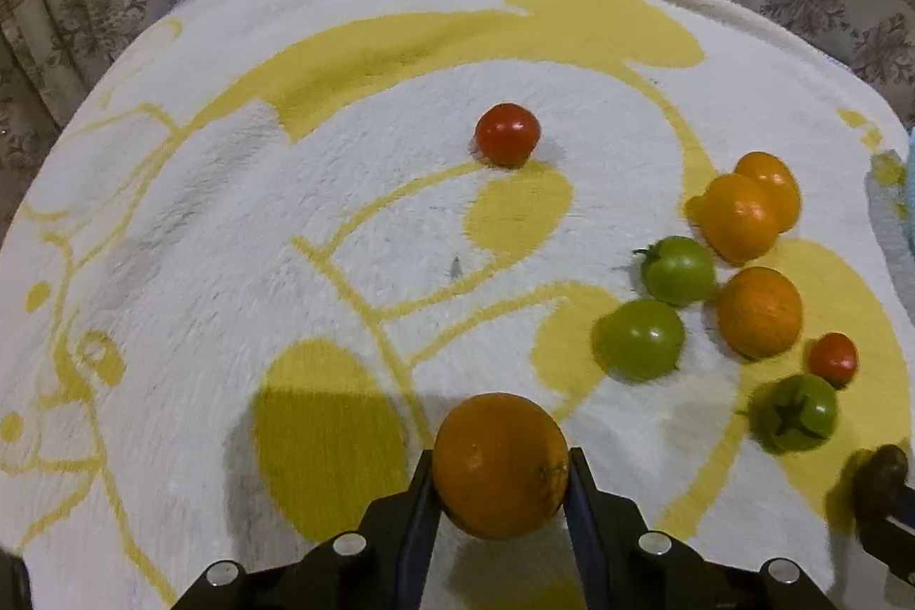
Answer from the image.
Between the orange fruit near [500, 456] and the small red tomato near [508, 131], the one that comes first in depth is the orange fruit.
The distance separating the small red tomato near [508, 131] and the orange fruit near [500, 456] is roughly 13.7 cm.
To grasp the orange fruit near [500, 456], the gripper must open about 3.3 cm.
